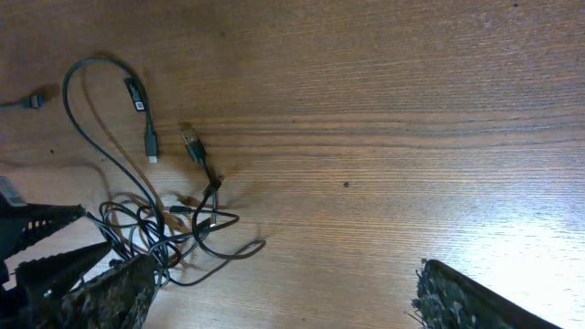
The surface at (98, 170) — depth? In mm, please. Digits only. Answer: 337
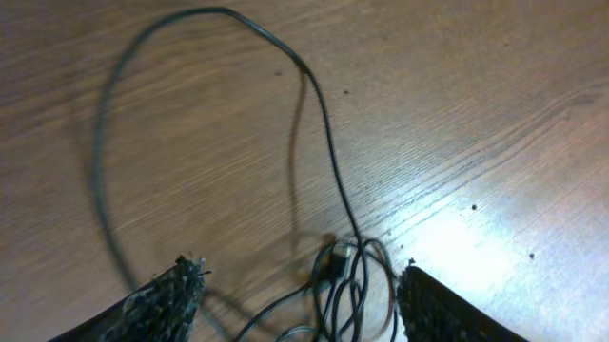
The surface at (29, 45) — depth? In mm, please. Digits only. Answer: 161
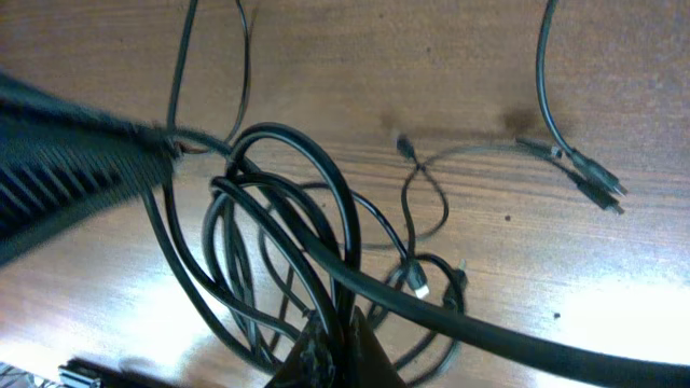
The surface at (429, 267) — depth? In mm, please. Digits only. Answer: 328
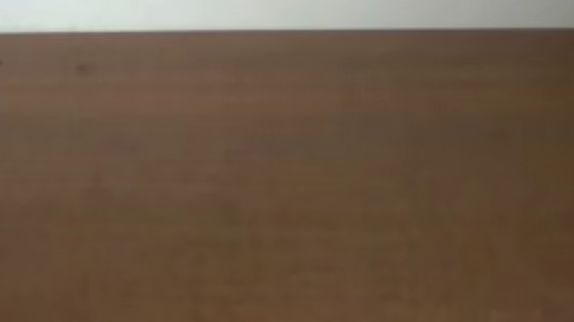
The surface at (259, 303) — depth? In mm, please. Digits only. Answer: 338
